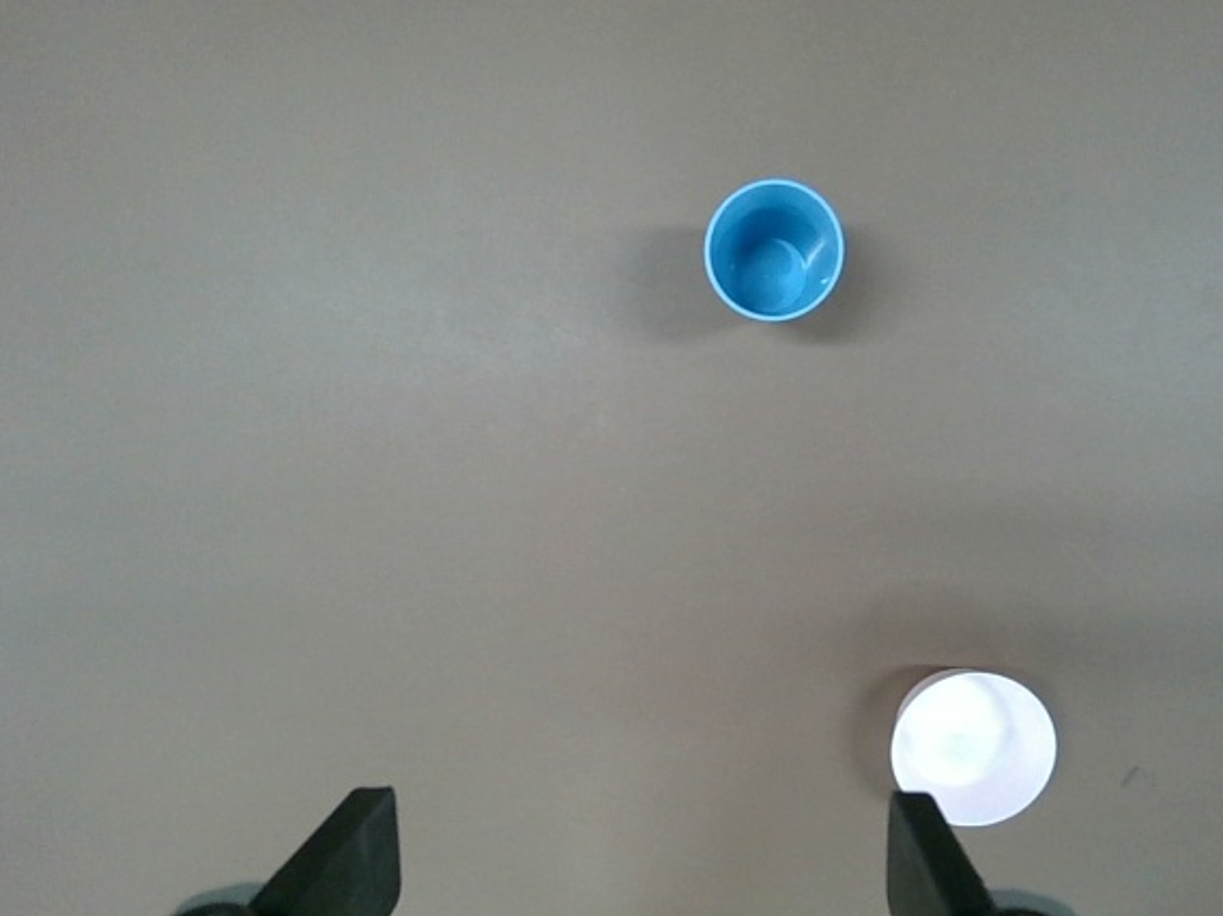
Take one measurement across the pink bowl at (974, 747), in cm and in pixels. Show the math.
Real span ≈ 12.8 cm
Edges: (904, 698), (1041, 791)
Apparent span = √((1041 − 904)² + (791 − 698)²) = 166 px
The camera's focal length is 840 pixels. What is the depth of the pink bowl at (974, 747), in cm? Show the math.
Depth = focal length × real span ÷ apparent span = 840 × 12.8 ÷ 166 = 64.8 cm
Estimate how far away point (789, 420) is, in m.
0.622
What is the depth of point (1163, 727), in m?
0.646
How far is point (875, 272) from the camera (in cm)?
60.1
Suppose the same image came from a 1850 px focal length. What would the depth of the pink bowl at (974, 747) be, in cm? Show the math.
Depth = focal length × real span ÷ apparent span = 1850 × 12.8 ÷ 166 = 142.7 cm
